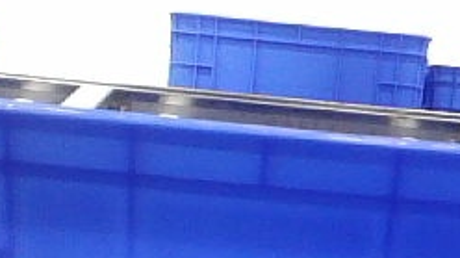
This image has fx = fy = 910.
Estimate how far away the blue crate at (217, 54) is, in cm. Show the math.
Physical size: about 42.3 cm
Opposite edges: (172, 48), (425, 73)
Apparent size = sqrt((425 - 172)^2 + (73 - 48)^2) = 254 px
Depth = focal length * physical size / apparent size = 910 * 42.3 / 254 = 151.5 cm
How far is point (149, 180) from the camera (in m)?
0.481
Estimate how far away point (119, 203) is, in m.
0.486
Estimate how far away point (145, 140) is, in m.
0.473
